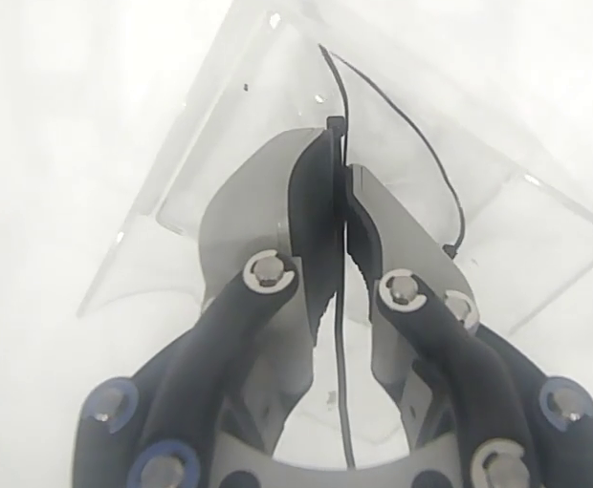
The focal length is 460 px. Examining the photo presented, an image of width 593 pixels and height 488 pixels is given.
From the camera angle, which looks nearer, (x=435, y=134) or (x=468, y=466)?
(x=468, y=466)

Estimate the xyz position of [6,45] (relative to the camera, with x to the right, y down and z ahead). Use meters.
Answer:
(-0.081, -0.055, 0.126)

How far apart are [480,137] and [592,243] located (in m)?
0.057

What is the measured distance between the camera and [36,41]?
0.124m

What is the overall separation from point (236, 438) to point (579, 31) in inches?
4.77

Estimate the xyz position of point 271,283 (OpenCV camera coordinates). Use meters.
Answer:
(-0.004, 0.007, 0.084)

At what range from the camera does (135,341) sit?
0.635 ft

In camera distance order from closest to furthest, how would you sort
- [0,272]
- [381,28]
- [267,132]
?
1. [381,28]
2. [267,132]
3. [0,272]

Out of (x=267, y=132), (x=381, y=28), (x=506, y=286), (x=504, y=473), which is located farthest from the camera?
(x=506, y=286)

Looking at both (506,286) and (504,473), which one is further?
(506,286)

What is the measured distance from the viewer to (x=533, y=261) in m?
0.149

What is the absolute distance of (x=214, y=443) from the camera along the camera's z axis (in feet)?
0.225

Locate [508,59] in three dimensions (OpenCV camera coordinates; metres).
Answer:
(0.056, -0.049, 0.111)

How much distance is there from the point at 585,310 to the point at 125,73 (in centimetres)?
17.2

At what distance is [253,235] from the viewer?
0.089 m

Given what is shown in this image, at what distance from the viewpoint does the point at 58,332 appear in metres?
0.195

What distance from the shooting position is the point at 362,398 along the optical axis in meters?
0.201

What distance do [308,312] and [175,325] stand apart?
10.3 centimetres

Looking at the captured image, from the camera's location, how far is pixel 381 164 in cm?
13.4

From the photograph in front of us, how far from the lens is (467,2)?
0.342ft

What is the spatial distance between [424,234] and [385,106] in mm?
40

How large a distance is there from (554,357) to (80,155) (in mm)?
185

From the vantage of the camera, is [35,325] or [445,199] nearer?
[445,199]
